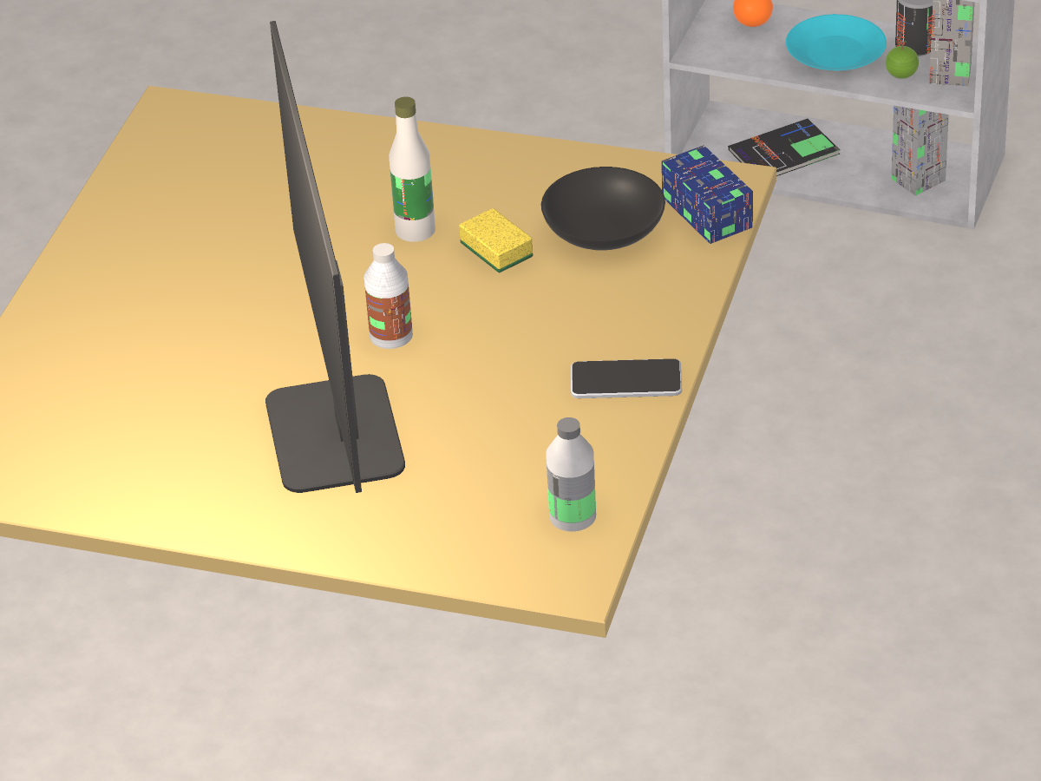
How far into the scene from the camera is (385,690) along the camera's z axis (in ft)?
16.420

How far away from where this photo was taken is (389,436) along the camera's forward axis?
4.439 metres

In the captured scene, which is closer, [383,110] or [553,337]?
[553,337]

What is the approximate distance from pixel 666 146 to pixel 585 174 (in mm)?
1149

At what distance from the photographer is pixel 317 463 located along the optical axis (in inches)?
173.28

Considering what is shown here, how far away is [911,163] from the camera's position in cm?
586.5

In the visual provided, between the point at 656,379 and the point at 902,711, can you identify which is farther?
the point at 902,711

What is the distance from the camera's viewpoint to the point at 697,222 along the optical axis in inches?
187.67

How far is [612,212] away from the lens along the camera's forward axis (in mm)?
4817

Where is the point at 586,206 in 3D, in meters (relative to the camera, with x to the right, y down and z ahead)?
(0.100, -0.277, 4.826)

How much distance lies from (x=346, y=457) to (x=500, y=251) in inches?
18.48

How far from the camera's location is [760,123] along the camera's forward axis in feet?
19.995

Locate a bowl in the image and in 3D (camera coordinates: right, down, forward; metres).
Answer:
(603, 207), at (0.124, -0.274, 4.825)

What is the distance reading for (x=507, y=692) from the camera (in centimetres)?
499.0

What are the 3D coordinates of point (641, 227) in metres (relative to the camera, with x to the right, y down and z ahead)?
(0.180, -0.242, 4.777)

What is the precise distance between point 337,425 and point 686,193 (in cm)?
68.1

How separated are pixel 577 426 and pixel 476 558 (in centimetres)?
22.5

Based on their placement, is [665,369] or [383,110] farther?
[383,110]
